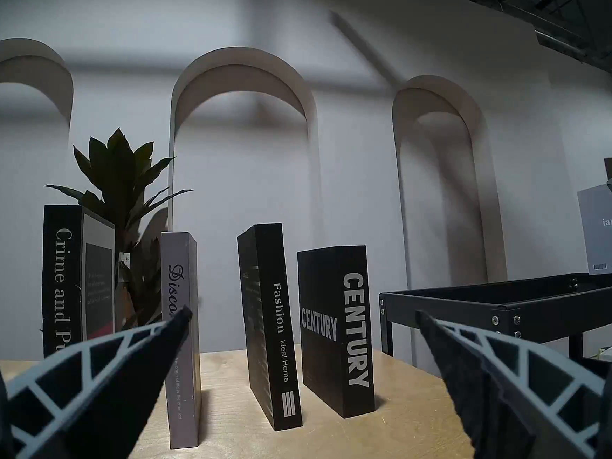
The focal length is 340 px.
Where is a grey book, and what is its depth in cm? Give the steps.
Position in the image: (176, 245)
Opposite edges: (177, 232), (184, 447)
Apparent size = sqrt((184 - 177)^2 + (447 - 232)^2) = 215 px
Real size: about 23.9 cm
Distance = focal length * real size / apparent size = 340 * 23.9 / 215 = 37.8 cm
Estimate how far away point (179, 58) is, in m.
1.738
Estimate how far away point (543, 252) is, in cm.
228.8
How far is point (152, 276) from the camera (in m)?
1.515
